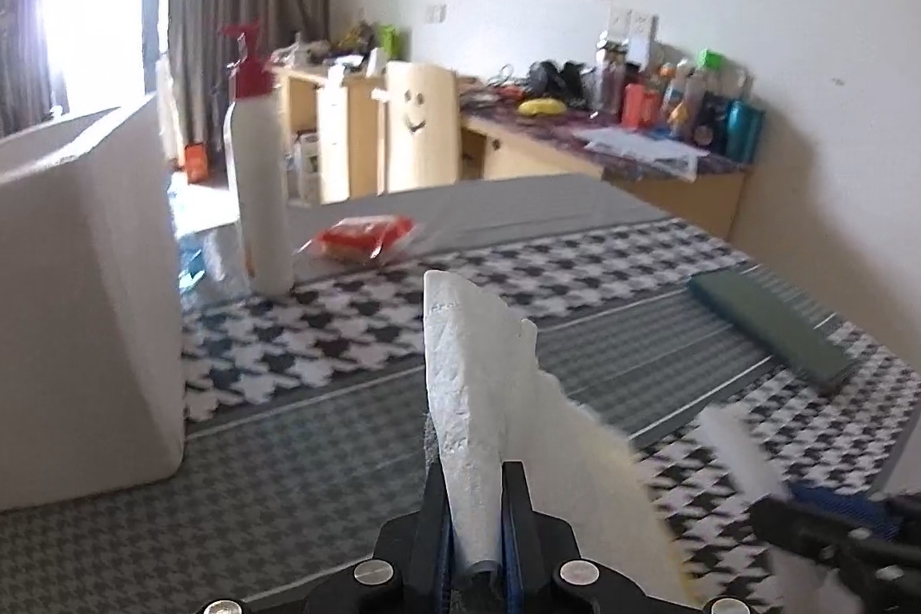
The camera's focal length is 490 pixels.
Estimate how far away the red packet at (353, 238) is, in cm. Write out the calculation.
Physical span: about 8.1 cm
Endpoints: (312, 242), (408, 235)
Apparent span = sqrt((408 - 312)^2 + (242 - 235)^2) = 96 px
Distance = focal length * physical span / apparent span = 490 * 8.1 / 96 = 41.3 cm
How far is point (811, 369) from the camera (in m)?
0.303
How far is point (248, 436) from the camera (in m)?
0.237
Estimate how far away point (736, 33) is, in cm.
90.2
